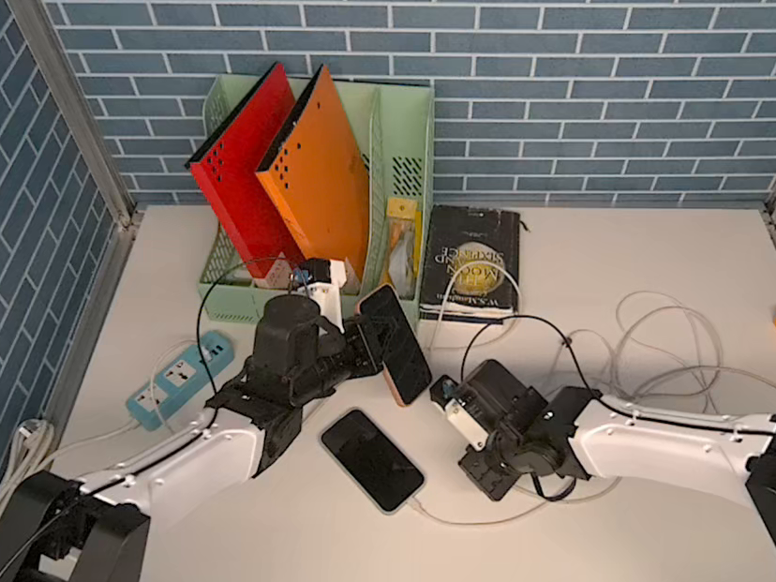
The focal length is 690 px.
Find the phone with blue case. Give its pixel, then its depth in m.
(387, 475), 0.911 m
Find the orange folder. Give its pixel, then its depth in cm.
(307, 168), 88.6 cm
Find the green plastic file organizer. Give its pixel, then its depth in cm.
(226, 280), 111.4 cm
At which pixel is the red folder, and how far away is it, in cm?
(225, 169), 88.7 cm
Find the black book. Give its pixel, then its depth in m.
(471, 276), 1.102 m
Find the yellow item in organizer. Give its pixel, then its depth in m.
(404, 219), 1.188 m
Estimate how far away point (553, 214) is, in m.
1.25
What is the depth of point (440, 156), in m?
1.18
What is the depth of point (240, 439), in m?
0.61
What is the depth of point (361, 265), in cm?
103.9
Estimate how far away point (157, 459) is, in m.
0.53
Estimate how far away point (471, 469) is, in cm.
80.4
